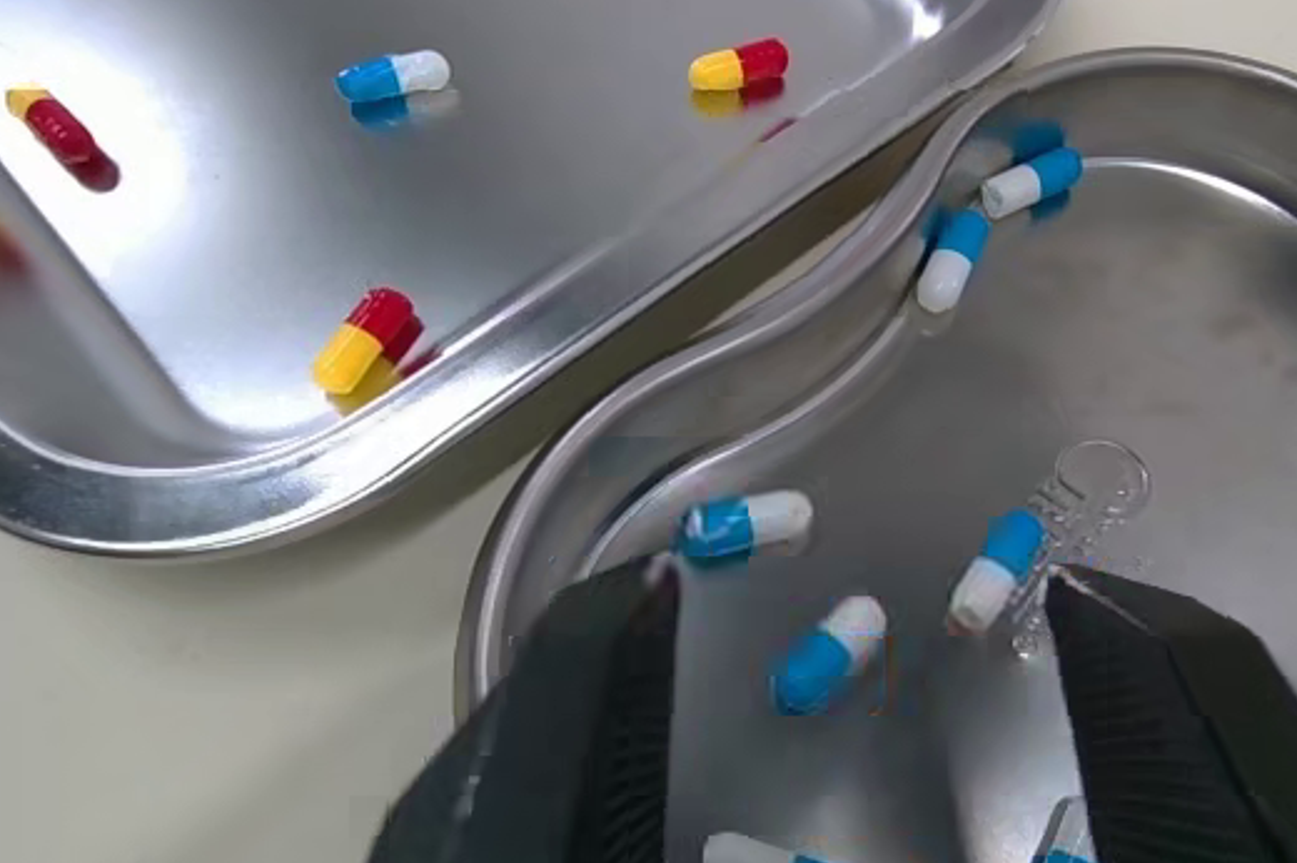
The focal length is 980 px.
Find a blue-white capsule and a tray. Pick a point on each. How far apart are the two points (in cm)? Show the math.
Blue-white capsule: at (1006, 554), depth ≈ 14.7 cm
Tray: at (165, 422), depth ≈ 15.7 cm
Gap in the image plane ≈ 13.6 cm
Depth gap = 15.7 − 14.7 = 1.0 cm
Straight-line distance = √(gap in the image plane² + depth gap²) = √(13.6² + 1.0²) = 13.6 cm
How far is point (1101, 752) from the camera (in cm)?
9.8
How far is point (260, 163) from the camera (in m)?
0.183
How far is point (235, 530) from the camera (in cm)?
12.6
